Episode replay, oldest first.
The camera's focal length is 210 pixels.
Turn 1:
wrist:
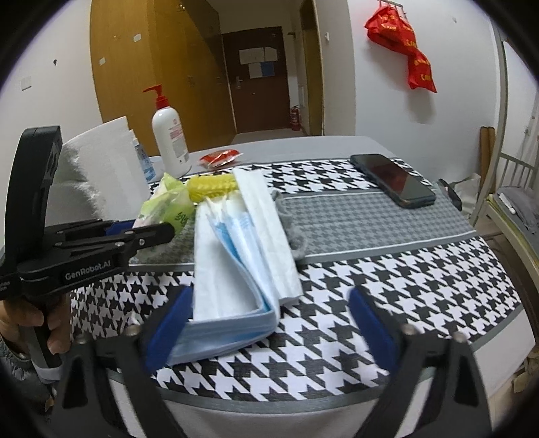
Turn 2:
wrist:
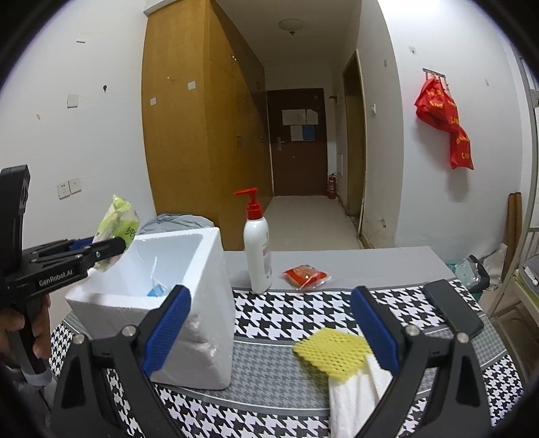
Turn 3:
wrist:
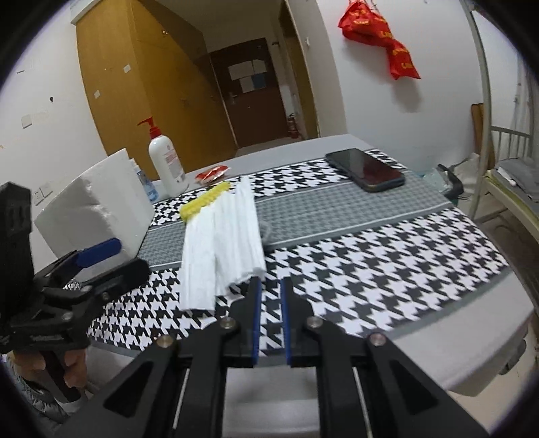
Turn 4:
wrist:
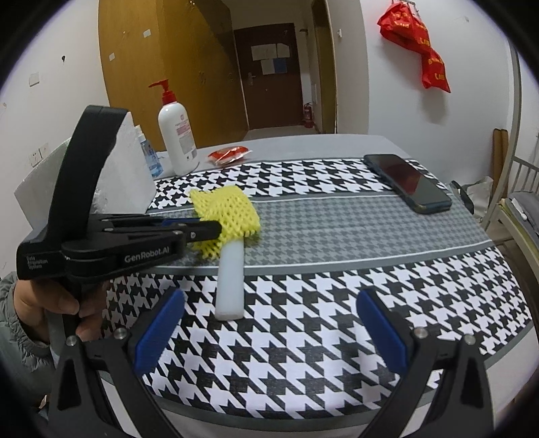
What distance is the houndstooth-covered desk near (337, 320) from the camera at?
About 0.135 meters.

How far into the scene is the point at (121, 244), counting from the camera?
0.091 meters.

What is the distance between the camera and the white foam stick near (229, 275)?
The depth is 0.166 meters.

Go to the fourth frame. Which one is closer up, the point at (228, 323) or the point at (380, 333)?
Pretty sure it's the point at (380, 333).

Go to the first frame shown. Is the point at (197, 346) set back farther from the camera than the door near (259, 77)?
no

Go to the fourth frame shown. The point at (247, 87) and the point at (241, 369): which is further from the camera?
That's the point at (247, 87).

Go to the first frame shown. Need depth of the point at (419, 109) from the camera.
The depth is 0.957 meters.

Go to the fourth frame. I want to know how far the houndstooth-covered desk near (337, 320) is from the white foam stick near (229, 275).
Best guess: 0.092 meters.

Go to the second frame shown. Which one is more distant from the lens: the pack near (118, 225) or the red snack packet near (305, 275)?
The red snack packet is the more distant one.

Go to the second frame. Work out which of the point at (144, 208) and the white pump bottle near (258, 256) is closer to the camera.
It's the white pump bottle near (258, 256).

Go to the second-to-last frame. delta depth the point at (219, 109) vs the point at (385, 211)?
Just about 2.732 meters.

